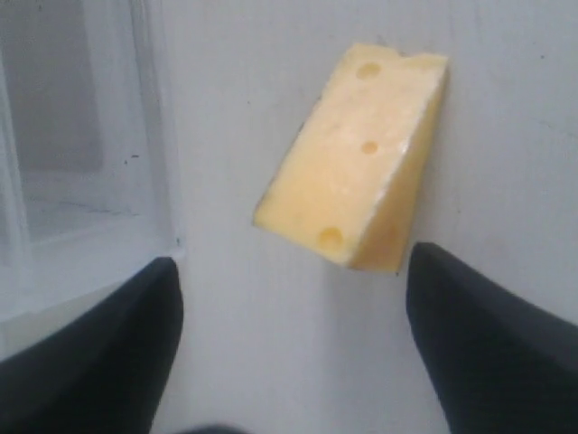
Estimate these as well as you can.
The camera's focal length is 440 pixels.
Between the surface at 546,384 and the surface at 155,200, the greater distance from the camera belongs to the surface at 155,200.
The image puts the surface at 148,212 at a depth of 8.6 inches.
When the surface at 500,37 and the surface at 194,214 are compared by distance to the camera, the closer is the surface at 500,37.
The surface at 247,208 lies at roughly 7.7 inches from the camera.
